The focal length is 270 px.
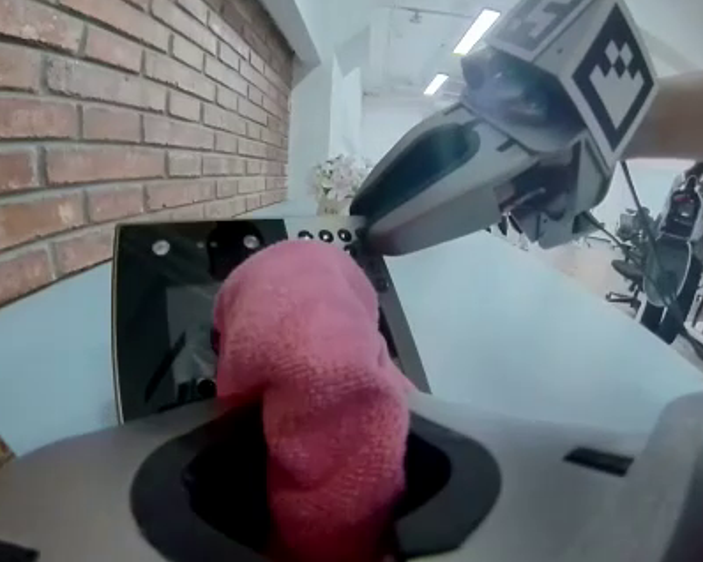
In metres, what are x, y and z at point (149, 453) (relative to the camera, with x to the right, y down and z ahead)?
(-0.047, 0.044, 0.048)

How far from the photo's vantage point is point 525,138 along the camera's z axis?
118 mm

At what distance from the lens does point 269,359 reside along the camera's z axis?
0.072 meters

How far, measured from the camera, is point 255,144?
0.750m

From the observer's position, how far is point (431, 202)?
0.137m

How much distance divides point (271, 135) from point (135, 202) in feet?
2.281

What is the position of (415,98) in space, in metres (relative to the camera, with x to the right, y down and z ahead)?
(1.383, -3.500, 4.553)

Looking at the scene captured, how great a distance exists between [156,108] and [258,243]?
1.418 feet

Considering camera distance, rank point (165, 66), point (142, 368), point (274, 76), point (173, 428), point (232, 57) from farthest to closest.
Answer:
point (274, 76)
point (232, 57)
point (165, 66)
point (142, 368)
point (173, 428)

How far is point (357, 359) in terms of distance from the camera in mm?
70

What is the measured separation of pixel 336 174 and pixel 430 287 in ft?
1.268

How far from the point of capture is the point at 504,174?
0.396 ft

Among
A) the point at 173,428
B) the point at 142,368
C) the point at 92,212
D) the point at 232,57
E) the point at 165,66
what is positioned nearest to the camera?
the point at 173,428

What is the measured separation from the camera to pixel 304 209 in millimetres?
889

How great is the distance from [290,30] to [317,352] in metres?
1.095

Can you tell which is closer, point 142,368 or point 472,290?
point 142,368

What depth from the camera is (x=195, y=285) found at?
10.8 centimetres

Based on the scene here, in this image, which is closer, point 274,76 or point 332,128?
point 274,76

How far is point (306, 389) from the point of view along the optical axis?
0.215ft

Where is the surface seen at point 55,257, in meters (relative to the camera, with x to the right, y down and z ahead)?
(-0.355, -0.021, 0.203)

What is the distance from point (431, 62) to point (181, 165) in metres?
4.856

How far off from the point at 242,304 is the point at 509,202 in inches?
5.49

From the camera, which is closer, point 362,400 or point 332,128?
point 362,400
